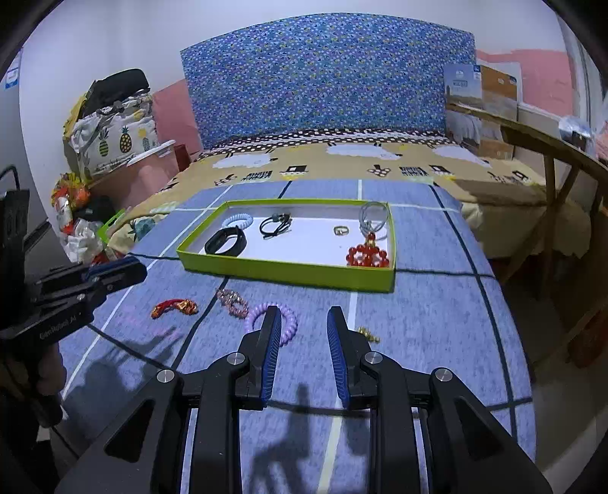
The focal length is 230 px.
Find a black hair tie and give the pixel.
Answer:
(275,227)

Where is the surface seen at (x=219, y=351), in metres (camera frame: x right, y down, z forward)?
(-0.079, 0.093, 0.201)

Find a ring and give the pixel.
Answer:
(341, 230)

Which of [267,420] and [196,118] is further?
[196,118]

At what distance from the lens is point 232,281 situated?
0.912 ft

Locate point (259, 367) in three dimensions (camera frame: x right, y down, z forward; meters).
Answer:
(-0.015, 0.039, 0.074)

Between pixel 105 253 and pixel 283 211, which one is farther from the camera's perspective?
pixel 105 253

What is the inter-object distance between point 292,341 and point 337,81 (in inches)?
57.42

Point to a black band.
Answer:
(225, 243)

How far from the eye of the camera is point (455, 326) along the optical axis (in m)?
0.185

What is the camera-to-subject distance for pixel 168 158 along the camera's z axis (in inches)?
42.13

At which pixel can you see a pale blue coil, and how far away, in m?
(243, 219), 0.401 m

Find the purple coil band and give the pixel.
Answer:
(289,323)

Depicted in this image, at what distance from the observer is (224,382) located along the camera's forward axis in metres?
0.064

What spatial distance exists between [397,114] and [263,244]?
1378 millimetres

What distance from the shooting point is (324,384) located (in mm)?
167

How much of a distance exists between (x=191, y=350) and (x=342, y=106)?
1472mm

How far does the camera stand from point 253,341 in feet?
0.302

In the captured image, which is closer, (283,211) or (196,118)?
(283,211)

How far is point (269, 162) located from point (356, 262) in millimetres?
802

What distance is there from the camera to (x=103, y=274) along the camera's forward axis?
13.2 centimetres

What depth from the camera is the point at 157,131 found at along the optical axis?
101.9 cm

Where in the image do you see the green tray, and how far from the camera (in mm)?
(281, 271), 254 mm
